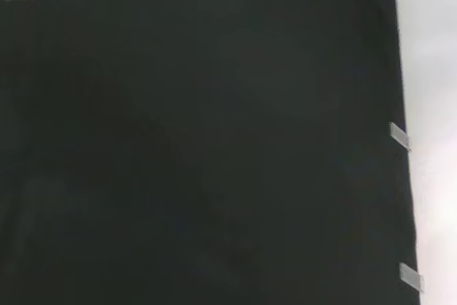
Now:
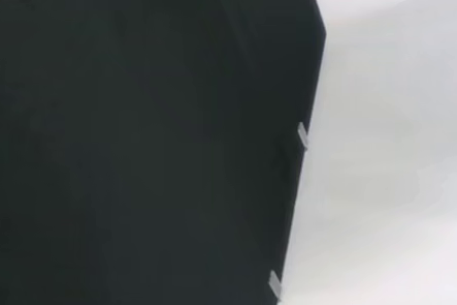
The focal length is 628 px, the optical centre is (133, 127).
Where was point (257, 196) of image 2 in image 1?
[348, 52]
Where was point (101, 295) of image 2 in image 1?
[194, 198]
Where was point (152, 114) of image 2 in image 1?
[193, 3]
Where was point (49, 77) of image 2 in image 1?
out of view
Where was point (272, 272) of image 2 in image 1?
[391, 124]
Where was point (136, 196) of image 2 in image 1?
[203, 92]
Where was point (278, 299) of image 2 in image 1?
[405, 150]
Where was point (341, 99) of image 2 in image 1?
out of view
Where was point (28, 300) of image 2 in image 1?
[114, 224]
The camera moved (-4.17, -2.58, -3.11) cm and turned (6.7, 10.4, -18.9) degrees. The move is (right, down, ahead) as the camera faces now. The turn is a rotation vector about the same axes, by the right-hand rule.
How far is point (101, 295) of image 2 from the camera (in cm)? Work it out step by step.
Match in image 1: (194, 198)
Lens distortion: small
With the camera's turn undone = (194, 198) rotated by (-6.7, -10.4, 18.9) degrees = (42, 270)
Disparity in x = 42 - 101 = -59 px
Pixels from centre = 42 - 133 = -91 px
Depth = (focal length · move right - pixels from centre · move ahead) / disparity = (628 · (-4.17) - (-91) · (-3.11)) / (-59) = (-2618.76 - 283.01) / (-59) = -2901.77 / (-59) = 49.2 cm
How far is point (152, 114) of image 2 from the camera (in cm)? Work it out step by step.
Match in image 1: (193, 3)
Lens distortion: small
With the camera's turn undone = (193, 3) rotated by (-6.7, -10.4, 18.9) degrees = (105, 84)
Disparity in x = 105 - 152 = -47 px
Pixels from centre = 105 - 133 = -28 px
Depth = (focal length · move right - pixels from centre · move ahead) / disparity = (628 · (-4.17) - (-28) · (-3.11)) / (-47) = (-2618.76 - 87.08) / (-47) = -2705.84 / (-47) = 57.6 cm
